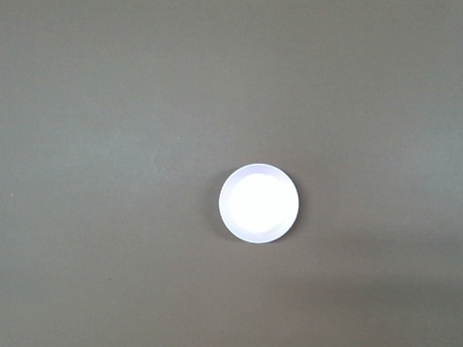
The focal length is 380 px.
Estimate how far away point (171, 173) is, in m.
0.612
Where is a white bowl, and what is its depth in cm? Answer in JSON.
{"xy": [257, 196], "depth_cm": 60.7}
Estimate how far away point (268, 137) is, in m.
0.608
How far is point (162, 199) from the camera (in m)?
0.615
